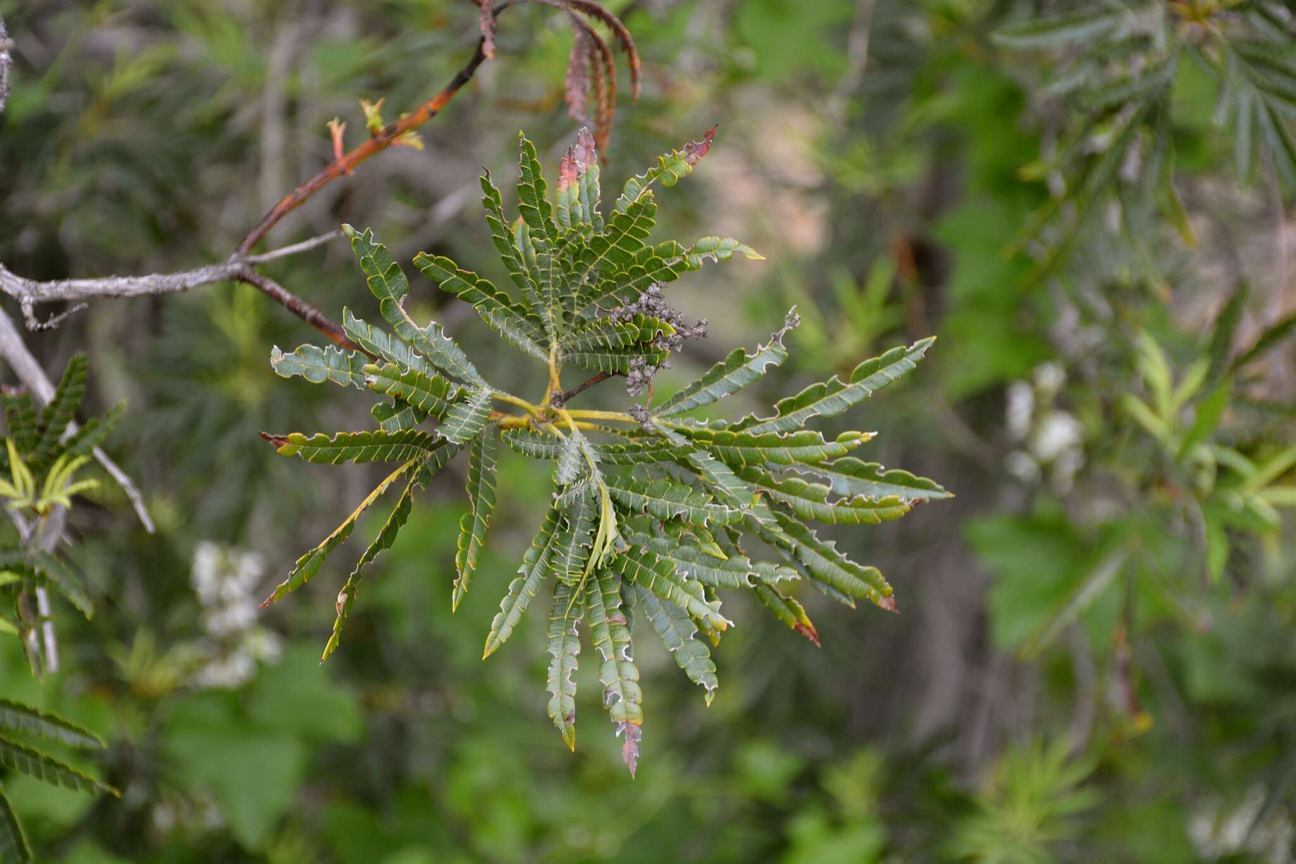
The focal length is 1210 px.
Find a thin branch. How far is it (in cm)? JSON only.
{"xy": [364, 152], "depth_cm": 38.9}
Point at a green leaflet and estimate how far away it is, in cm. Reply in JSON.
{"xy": [614, 662], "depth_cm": 33.1}
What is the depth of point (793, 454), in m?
0.34
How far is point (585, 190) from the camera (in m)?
0.34
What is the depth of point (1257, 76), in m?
0.52
